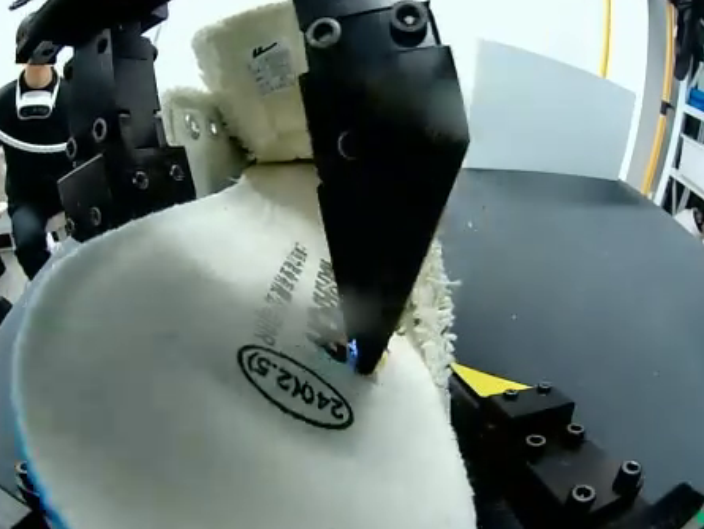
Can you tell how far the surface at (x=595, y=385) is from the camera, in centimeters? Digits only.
11.7

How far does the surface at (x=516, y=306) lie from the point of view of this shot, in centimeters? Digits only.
16.3

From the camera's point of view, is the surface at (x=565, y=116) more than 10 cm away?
yes

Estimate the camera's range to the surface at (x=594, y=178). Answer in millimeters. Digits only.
363

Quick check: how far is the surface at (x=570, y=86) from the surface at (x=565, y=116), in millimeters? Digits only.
38

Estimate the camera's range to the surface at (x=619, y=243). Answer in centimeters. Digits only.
22.5

